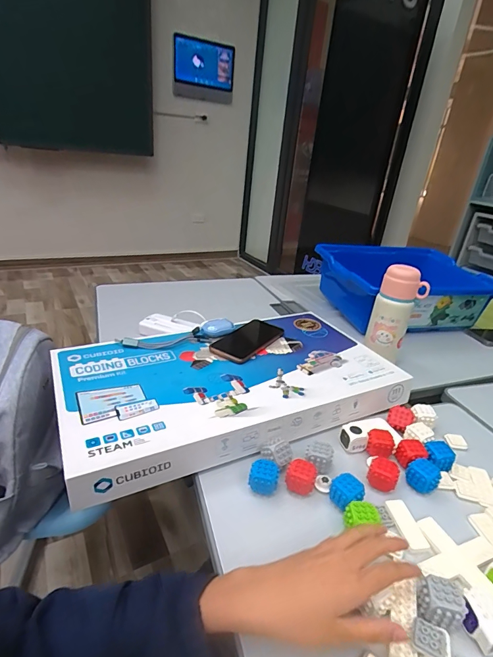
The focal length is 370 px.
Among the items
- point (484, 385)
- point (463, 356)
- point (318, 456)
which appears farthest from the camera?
point (463, 356)

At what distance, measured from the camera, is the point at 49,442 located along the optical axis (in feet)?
2.253

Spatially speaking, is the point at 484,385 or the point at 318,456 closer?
the point at 318,456

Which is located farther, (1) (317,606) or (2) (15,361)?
(2) (15,361)

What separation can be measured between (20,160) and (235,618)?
2699mm

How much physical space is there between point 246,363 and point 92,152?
7.562 feet

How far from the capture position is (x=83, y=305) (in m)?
2.356

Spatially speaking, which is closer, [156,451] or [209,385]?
[156,451]

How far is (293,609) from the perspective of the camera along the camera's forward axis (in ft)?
0.961

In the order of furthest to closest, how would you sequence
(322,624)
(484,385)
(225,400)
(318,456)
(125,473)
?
(484,385) → (225,400) → (318,456) → (125,473) → (322,624)

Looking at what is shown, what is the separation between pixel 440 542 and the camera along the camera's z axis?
0.415 m

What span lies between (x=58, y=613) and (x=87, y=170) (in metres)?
2.673

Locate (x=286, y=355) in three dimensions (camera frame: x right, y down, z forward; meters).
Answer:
(0.075, 0.051, 0.680)

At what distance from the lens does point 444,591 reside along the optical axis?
34.3cm

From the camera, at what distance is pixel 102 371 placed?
0.582 meters

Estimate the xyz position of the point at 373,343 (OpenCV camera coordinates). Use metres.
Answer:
(0.261, 0.032, 0.755)

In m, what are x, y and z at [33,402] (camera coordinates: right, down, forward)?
(-0.348, 0.122, 0.597)

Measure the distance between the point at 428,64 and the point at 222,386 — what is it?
7.075 ft

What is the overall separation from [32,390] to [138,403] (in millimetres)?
208

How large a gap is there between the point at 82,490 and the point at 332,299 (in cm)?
88.2

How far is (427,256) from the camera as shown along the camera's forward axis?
3.714 feet

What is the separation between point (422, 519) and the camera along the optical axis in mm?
440

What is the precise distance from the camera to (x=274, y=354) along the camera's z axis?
68.2cm
